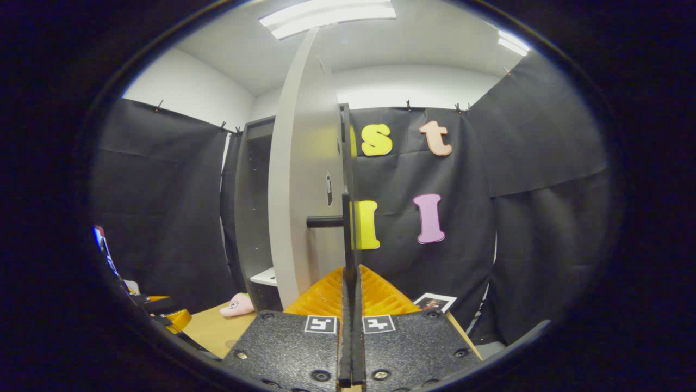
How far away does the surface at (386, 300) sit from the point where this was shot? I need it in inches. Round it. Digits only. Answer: 3
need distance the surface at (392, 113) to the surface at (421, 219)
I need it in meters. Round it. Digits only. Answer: 0.80
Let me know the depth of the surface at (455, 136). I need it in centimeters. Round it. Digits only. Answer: 88
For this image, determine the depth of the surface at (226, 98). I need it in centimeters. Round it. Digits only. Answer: 102
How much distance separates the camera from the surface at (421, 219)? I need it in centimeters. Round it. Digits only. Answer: 86
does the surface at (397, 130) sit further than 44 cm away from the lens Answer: yes
